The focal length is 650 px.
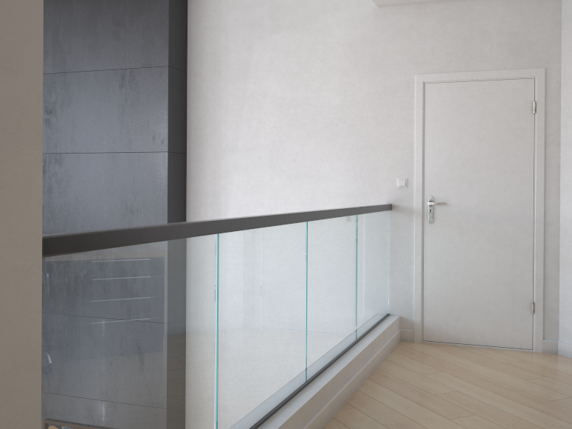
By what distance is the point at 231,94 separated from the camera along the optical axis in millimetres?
5744

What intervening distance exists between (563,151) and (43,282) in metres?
4.17

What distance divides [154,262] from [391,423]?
6.29ft

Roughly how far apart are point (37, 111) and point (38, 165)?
0.38 feet

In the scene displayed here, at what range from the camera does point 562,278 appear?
189 inches

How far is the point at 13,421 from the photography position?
1.40 metres

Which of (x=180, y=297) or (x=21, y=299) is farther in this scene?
(x=180, y=297)

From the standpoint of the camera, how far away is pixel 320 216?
139 inches

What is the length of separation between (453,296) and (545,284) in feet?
2.25

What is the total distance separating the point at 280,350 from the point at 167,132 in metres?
3.04

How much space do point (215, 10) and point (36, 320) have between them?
15.7 ft

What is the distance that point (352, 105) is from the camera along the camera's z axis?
535 cm

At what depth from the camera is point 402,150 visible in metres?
5.22

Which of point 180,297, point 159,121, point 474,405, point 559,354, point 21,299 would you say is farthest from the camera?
point 159,121

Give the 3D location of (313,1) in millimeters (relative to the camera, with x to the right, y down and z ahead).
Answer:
(230, -1794, 5441)

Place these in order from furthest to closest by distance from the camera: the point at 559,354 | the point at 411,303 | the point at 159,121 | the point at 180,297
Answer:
the point at 159,121, the point at 411,303, the point at 559,354, the point at 180,297

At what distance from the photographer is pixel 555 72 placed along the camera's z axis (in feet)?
15.7

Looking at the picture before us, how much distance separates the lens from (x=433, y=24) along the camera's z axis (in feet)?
16.7

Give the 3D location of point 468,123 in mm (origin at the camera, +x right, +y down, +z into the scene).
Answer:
(1418, -706, 5022)

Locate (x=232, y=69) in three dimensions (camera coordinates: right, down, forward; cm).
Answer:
(-47, -127, 573)

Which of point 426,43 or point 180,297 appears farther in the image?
point 426,43

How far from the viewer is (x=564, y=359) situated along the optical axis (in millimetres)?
4674

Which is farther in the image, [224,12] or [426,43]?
[224,12]
